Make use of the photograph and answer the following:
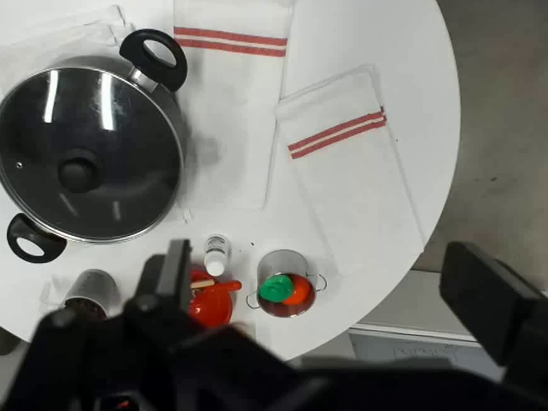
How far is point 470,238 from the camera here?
1798 mm

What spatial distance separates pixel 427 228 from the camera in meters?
0.798

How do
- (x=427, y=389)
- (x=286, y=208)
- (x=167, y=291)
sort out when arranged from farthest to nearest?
(x=286, y=208)
(x=167, y=291)
(x=427, y=389)

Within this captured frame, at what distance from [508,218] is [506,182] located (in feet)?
0.501

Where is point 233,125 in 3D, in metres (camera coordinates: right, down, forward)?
(-0.060, -0.119, 0.679)

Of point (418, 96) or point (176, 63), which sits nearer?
point (176, 63)

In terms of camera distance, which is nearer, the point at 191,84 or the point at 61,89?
the point at 61,89

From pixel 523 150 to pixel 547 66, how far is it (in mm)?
275

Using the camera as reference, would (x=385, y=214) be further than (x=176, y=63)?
Yes

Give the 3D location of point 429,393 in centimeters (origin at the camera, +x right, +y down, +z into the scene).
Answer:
(3.0, 3.7, 9.3)

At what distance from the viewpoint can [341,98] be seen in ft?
2.216

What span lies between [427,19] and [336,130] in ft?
0.610

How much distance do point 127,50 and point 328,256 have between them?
1.559ft

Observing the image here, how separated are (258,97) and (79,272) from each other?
0.446 metres

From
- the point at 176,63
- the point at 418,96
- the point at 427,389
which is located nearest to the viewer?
the point at 427,389

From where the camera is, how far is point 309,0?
0.610 meters

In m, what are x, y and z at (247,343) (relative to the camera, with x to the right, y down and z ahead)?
(-0.006, 0.028, 0.095)

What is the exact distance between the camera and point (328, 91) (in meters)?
0.669

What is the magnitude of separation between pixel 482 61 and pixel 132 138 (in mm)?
1267

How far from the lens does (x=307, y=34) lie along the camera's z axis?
0.629 m

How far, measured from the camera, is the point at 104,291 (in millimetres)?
750

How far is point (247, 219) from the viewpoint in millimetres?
760

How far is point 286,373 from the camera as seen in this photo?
87 millimetres
